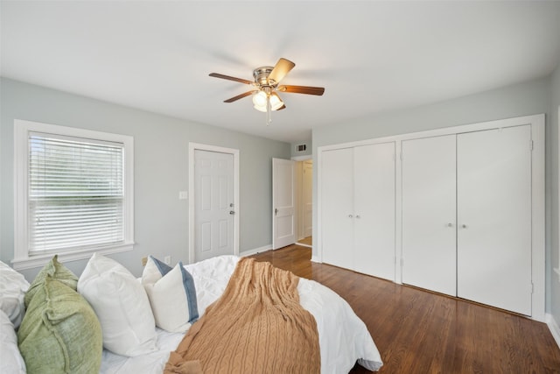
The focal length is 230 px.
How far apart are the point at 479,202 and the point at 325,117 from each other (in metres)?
2.16

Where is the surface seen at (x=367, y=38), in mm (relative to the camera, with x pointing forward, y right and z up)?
(1617, 624, 1059)

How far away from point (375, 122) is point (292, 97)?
1397mm

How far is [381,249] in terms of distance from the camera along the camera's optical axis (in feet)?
10.6

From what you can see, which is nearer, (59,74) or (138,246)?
(59,74)

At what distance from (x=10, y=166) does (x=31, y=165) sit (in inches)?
5.5

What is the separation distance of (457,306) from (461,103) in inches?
90.8

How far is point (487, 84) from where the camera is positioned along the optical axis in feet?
7.64

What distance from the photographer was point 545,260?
2205 mm

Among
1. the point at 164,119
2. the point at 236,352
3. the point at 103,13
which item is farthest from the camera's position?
the point at 164,119

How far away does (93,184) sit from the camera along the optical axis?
105 inches

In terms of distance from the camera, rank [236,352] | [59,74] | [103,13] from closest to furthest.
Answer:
[236,352] → [103,13] → [59,74]

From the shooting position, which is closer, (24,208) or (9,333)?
(9,333)

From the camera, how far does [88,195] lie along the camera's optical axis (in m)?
2.64

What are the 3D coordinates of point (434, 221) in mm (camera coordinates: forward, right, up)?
(2811, 1923, -425)

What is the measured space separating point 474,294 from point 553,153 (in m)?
1.63

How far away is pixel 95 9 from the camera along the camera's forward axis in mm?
1354

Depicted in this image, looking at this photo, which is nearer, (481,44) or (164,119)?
(481,44)

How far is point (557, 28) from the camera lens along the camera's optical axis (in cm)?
152

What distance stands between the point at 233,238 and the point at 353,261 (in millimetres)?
2082

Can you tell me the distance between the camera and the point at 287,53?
1.78 m

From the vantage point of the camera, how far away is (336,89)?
2.45 meters

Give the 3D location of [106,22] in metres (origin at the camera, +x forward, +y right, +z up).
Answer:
(1.46, -1.13, 1.07)
